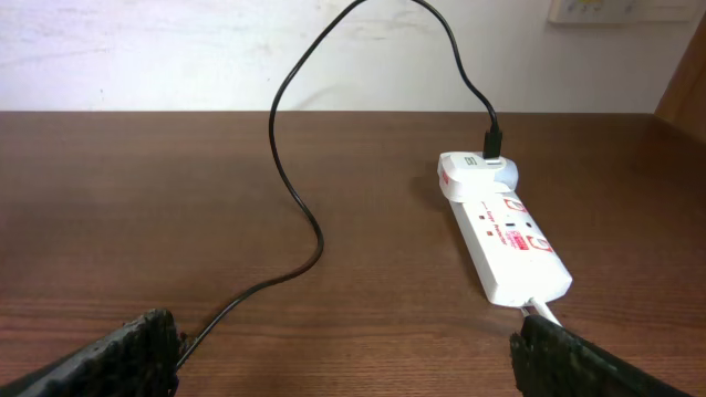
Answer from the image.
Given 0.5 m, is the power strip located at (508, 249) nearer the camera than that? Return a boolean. True
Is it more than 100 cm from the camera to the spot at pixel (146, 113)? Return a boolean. False
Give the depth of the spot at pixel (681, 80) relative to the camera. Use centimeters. 56.6
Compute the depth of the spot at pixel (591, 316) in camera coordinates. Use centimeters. 27.1
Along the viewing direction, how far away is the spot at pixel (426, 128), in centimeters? 53.9
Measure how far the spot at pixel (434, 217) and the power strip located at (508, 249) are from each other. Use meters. 0.090
